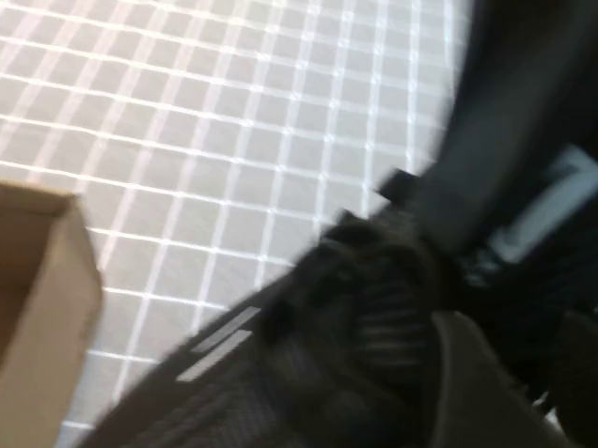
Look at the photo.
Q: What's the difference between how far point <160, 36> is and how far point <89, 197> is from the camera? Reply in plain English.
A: by 11.9 cm
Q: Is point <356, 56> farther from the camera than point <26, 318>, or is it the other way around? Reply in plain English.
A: Point <356, 56>, it's more distant.
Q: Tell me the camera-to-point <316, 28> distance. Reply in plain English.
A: Around 61.6 cm.
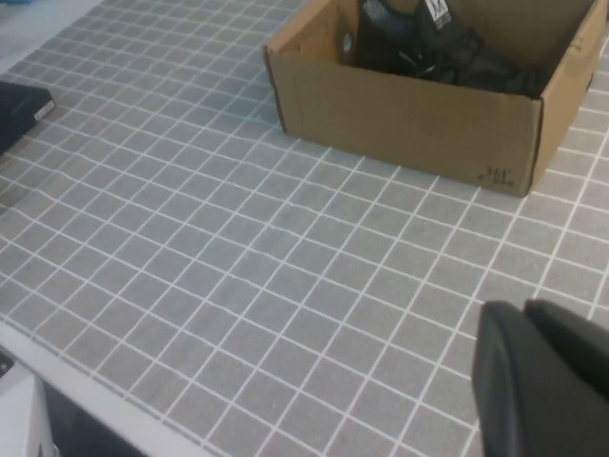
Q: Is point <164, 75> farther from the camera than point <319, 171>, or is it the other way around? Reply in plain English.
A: Point <164, 75>, it's more distant.
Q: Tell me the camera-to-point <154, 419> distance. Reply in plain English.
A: Around 52.0 cm.
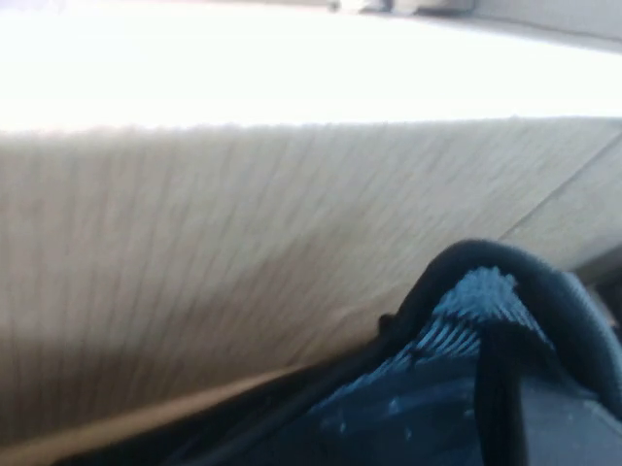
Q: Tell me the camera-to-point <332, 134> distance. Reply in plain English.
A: Around 8.7 cm.
